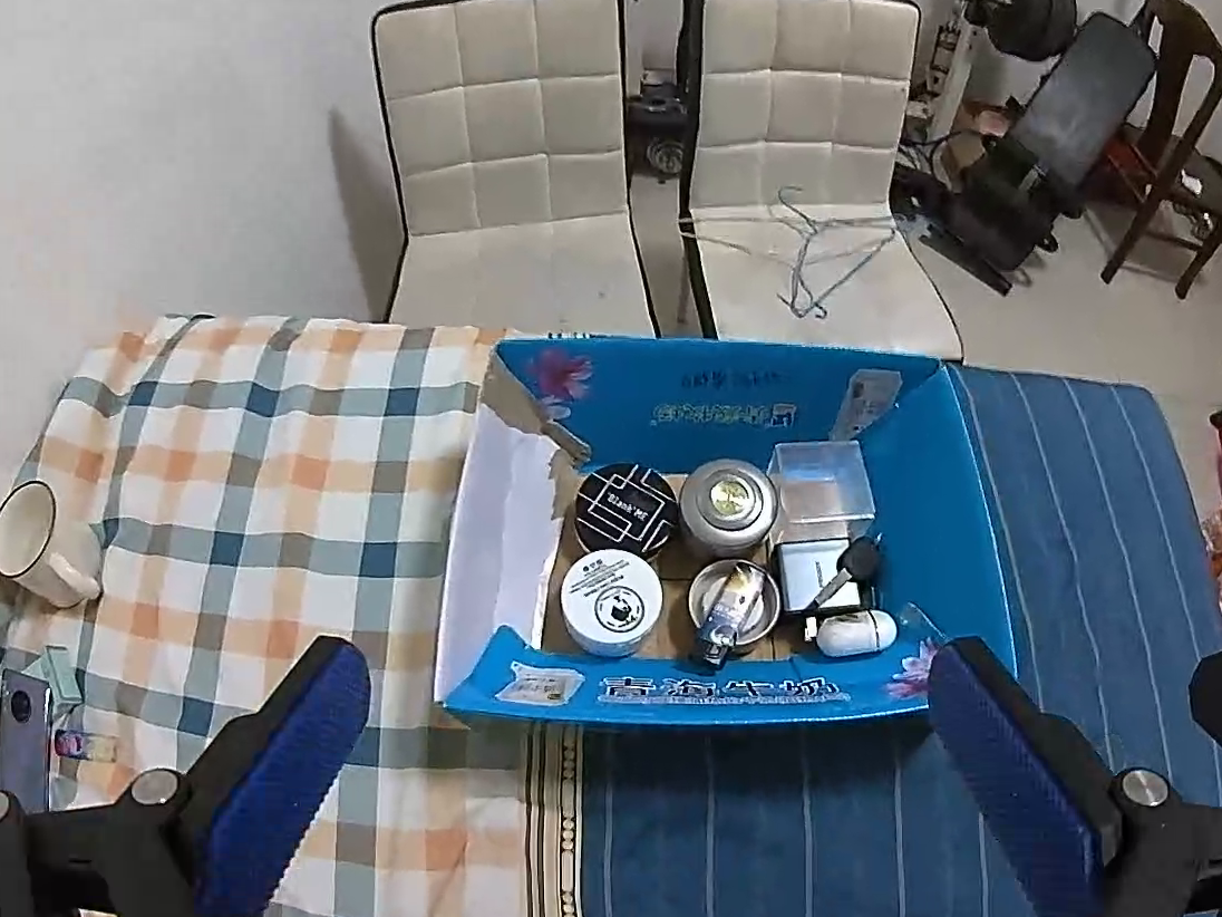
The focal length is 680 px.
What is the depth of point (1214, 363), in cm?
168.5
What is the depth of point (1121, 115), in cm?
145.7
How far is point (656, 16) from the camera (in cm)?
187.6
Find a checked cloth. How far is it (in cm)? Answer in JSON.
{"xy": [264, 474], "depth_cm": 53.8}
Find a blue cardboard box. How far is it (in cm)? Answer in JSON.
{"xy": [562, 404], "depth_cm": 51.3}
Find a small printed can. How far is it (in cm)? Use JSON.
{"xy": [612, 596], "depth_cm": 45.6}
